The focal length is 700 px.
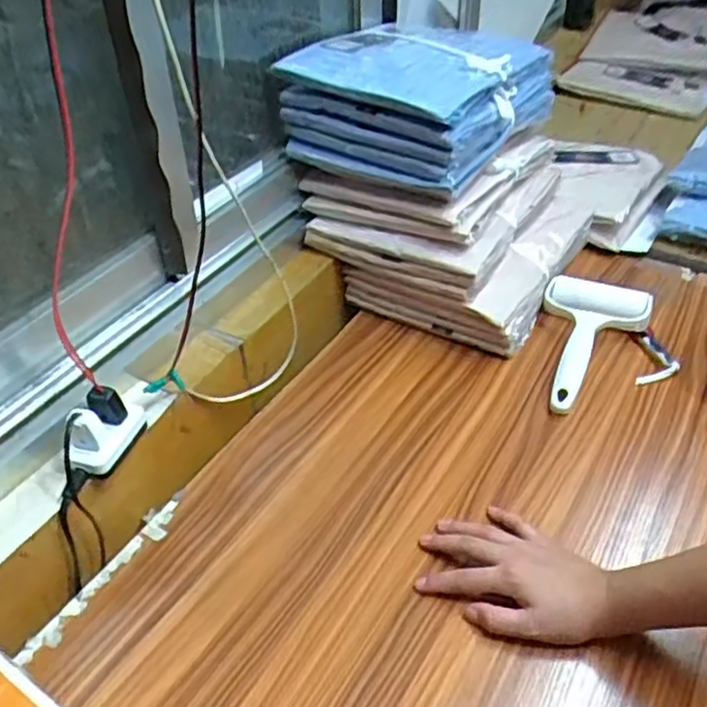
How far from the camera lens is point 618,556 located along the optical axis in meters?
0.602

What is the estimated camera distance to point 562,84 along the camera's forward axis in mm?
1323

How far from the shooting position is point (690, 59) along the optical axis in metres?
1.396

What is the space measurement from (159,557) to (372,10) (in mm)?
627

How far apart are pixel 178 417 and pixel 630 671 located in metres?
0.442

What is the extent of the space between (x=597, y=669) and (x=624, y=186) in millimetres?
653

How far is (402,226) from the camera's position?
76.4 centimetres

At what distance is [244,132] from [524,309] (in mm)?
369

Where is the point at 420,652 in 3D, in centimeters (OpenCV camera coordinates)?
(5.2, 23.1, 54.4)

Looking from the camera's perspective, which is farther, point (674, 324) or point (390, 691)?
point (674, 324)

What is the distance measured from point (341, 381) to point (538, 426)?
21.3 cm

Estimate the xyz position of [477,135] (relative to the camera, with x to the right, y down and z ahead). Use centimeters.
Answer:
(13.1, -22.9, 74.0)

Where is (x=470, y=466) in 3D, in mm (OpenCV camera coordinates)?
(112, 109, 678)

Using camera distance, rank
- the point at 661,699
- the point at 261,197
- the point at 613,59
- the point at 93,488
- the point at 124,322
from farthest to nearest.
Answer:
the point at 613,59 → the point at 261,197 → the point at 124,322 → the point at 93,488 → the point at 661,699

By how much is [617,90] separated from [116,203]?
3.406 feet

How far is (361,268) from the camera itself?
0.805 meters

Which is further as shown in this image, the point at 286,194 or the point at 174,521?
the point at 286,194

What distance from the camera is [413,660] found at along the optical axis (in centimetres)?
54.0

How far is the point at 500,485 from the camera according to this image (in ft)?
2.152

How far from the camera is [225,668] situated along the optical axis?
53.9 centimetres

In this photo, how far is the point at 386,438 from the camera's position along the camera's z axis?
0.708 meters

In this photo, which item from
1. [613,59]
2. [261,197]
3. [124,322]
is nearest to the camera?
[124,322]

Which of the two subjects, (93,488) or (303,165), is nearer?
(93,488)
